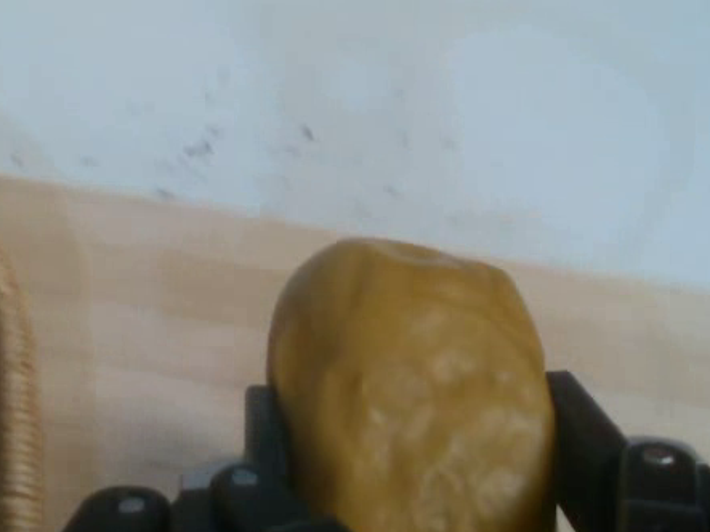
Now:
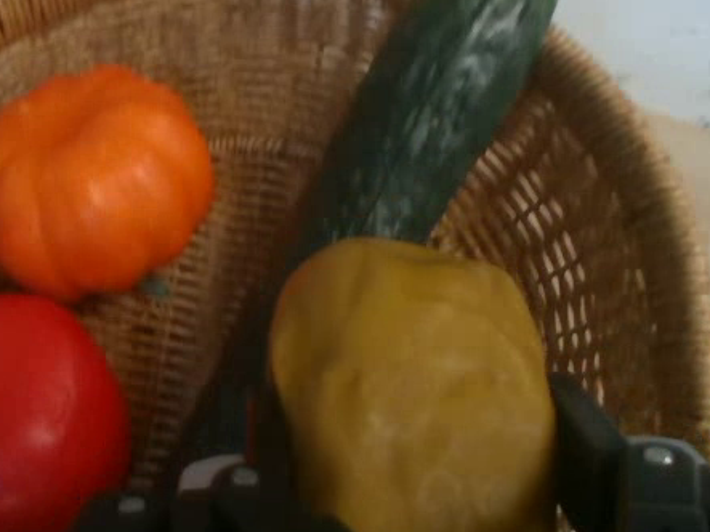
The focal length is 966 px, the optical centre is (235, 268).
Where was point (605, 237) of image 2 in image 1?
out of view
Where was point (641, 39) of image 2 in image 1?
[79, 122]
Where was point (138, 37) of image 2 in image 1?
out of view
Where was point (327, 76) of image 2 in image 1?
out of view
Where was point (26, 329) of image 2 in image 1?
out of view
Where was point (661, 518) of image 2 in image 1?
on the gripper
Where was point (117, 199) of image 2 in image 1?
out of view
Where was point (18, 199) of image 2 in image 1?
out of view
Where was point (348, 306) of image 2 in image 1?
moved
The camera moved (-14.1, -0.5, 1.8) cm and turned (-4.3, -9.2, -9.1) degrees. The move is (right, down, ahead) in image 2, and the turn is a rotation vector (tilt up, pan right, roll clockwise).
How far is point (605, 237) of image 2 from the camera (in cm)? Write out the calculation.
Match in image 1: out of view, so can't triangulate
Depth ≈ 28.6 cm
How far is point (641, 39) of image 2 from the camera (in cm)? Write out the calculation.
Match in image 1: (79, 122)
Lens distortion: small
Without the rotation = (79, 122) rotated by (4.3, 9.2, 9.1) degrees = (265, 38)
Parallax in x = 265 − 641 = -376 px
Pixels from centre = 265 − 235 = 30 px
Depth = (focal length × move right − pixels from centre × move ahead) ÷ parallax = (966 × (-14.1) − 30 × 1.8) ÷ (-376) = (-13620.6 − 54) ÷ (-376) = -13674.6 ÷ (-376) = 36.4 cm
